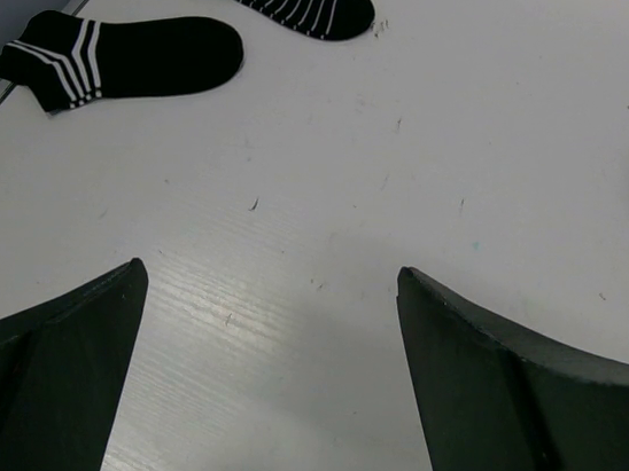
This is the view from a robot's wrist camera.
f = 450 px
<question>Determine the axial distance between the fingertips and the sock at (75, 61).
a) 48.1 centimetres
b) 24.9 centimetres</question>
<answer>b)</answer>
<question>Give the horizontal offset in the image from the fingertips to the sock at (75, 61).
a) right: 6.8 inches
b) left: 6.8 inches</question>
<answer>b)</answer>
